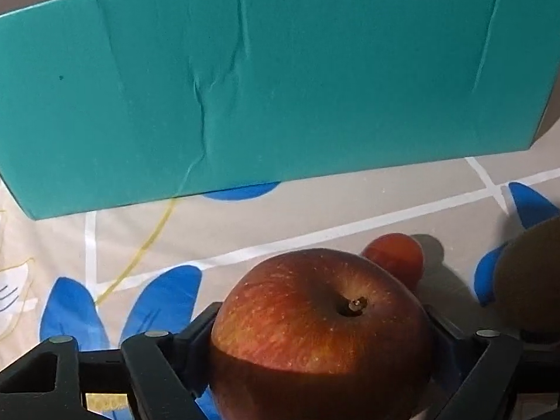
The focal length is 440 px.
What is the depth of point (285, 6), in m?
0.143
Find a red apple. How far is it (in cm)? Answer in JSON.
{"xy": [319, 324], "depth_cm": 10.0}
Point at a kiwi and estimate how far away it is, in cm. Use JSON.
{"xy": [556, 280], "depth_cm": 14.3}
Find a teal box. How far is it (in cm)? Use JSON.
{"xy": [260, 78], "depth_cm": 16.4}
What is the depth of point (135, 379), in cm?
7.6
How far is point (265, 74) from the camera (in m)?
0.163
